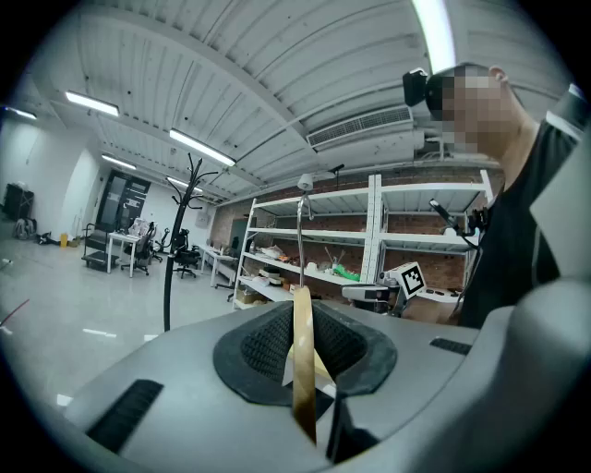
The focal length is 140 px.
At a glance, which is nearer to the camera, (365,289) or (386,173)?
(365,289)

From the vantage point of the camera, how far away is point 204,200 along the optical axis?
5175mm

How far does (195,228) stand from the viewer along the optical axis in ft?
16.999

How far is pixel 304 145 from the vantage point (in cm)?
180.1

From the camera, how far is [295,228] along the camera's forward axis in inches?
98.28

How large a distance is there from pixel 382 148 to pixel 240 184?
150.27 inches

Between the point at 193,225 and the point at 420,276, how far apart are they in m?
6.750

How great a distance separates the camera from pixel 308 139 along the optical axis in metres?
1.631

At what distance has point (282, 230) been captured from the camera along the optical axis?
1.779 m

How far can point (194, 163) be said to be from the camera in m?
2.950

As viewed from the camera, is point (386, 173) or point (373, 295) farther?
point (386, 173)

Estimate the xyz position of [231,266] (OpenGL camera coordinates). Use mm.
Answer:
(-1488, -720, -2948)

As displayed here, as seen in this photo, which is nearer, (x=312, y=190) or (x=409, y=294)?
(x=409, y=294)

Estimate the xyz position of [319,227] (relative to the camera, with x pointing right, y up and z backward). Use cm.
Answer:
(34.5, 11.1, -218.2)

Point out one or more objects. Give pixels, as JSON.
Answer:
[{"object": "hook wire", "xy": [299, 232]}, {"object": "rack", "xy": [174, 248]}]

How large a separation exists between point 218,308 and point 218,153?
258.7cm

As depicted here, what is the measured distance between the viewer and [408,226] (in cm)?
138.7

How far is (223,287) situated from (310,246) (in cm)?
243.4
